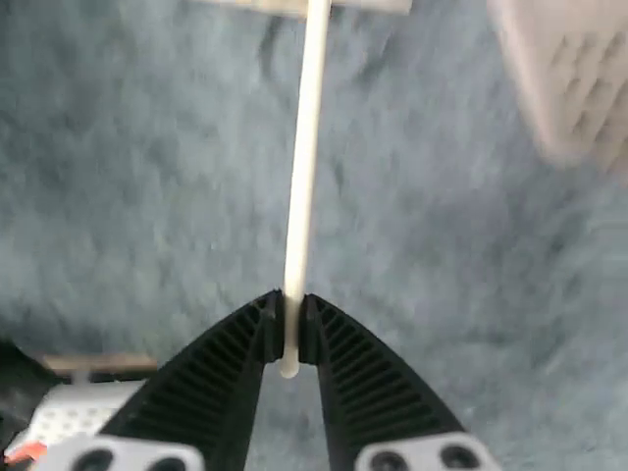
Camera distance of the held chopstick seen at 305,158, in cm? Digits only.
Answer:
12.4
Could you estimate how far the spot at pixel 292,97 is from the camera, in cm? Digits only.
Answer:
20.5
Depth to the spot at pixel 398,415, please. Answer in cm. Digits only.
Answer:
8.6
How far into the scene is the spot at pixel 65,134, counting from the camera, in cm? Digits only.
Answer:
20.3
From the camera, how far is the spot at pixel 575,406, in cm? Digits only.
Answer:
27.1
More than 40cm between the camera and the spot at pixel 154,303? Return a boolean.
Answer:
false
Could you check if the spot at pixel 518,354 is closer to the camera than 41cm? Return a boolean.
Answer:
true
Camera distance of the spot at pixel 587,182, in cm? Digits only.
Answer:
22.6
